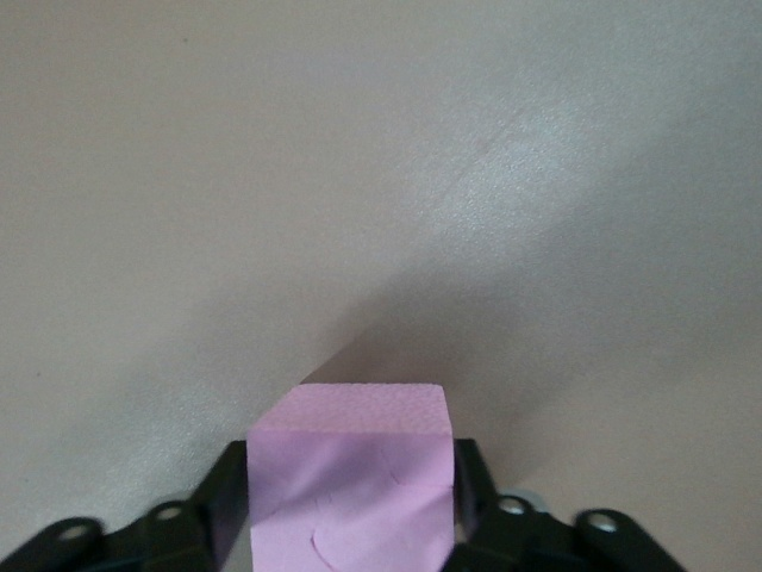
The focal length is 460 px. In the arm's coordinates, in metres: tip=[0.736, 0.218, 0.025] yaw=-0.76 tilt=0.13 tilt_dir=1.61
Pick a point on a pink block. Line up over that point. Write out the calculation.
Pink block: at (353, 465)
Where the gripper would land: (352, 455)
Gap right in the picture ≈ 0.004 m
Gap up in the picture ≈ 0.008 m, ignoring height (the point only appears below the landing spot because of the viewpoint)
Picture right, in the arm's axes = (cos(yaw), sin(yaw)) = (cos(-0.76), sin(-0.76)) = (0.725, -0.689)
Picture up, in the arm's axes = (-sin(yaw), cos(yaw)) = (0.689, 0.725)
Move = gap right * picture right + gap up * picture up = 0.004 * (0.725, -0.689) + 0.008 * (0.689, 0.725) = (0.008, 0.003) m
Target = tip + move = (0.736, 0.218) + (0.008, 0.003) = (0.744, 0.221) m
Length of the move = sqrt(0.008^2 + 0.003^2) = 0.009 m
Lined up before moving (within 0.02 m)? 0.009 < 0.02, so yes
